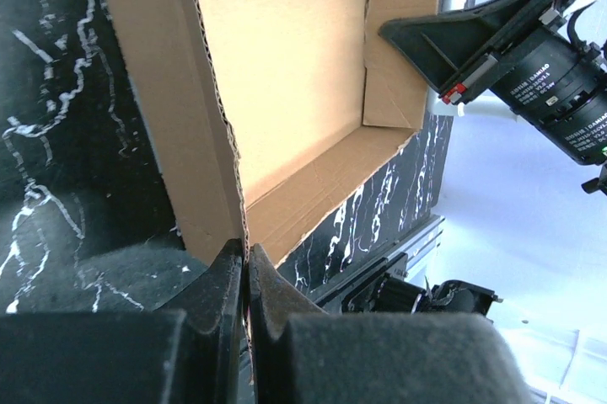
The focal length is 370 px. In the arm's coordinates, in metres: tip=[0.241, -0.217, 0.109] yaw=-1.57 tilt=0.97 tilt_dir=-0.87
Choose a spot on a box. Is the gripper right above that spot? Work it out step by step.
Box: at (250, 76)
Going straight down, the gripper lands at: (123, 201)
Gap right in the image ≈ 0.098 m
Gap up in the image ≈ 0.070 m
Image right, in the arm's axes = (cos(yaw), sin(yaw)) = (cos(-1.57), sin(-1.57)) = (0.001, -1.000)
Image up, in the arm's axes = (-sin(yaw), cos(yaw)) = (1.000, 0.001)
Move = gap right × image right + gap up × image up = 0.098 × (0.001, -1.000) + 0.070 × (1.000, 0.001) = (0.070, -0.098) m
Target = tip + move = (0.241, -0.217) + (0.070, -0.098) = (0.311, -0.315) m
Distance to move = √(0.070² + (-0.098)²) = 0.120 m
Lined up (within 0.02 m)? 0.120 ≥ 0.02, so no
